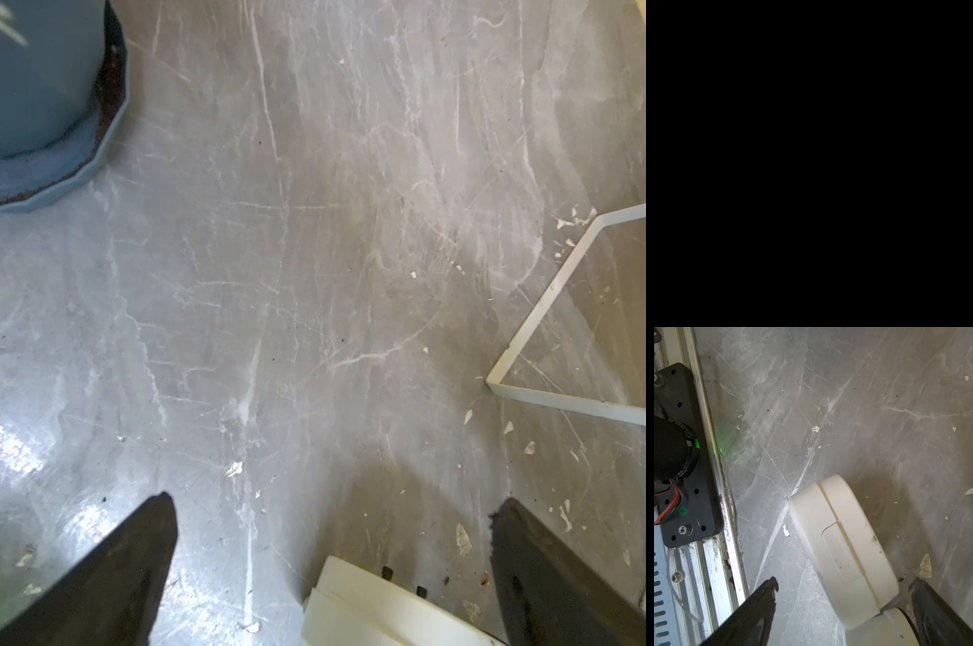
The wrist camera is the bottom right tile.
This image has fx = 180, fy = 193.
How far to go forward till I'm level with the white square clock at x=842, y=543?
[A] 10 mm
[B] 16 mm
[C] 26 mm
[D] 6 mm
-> C
